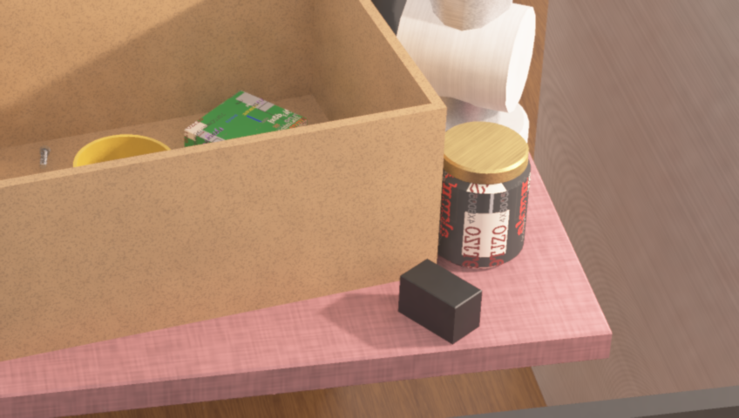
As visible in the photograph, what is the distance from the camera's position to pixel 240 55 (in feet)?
6.991

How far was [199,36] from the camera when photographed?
210.2 cm

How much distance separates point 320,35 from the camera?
6.983 ft

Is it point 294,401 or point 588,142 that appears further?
point 294,401

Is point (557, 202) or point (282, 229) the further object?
point (557, 202)

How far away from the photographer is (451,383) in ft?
10.853

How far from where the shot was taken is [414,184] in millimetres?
1907

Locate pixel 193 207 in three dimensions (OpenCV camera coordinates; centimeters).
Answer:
(-14.0, -0.1, 183.9)

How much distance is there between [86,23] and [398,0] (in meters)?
0.288

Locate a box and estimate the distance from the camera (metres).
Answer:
(439, 300), 1.883 metres

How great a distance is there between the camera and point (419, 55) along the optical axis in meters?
2.028

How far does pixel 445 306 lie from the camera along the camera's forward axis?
188.0 centimetres

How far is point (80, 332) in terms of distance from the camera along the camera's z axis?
1.870m

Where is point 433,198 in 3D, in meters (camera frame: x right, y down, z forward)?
(0.053, -0.008, 1.924)

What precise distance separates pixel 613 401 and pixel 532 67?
2.487 metres

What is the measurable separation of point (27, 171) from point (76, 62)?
0.108 metres

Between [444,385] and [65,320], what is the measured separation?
1.498 meters

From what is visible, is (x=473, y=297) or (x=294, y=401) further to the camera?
(x=294, y=401)
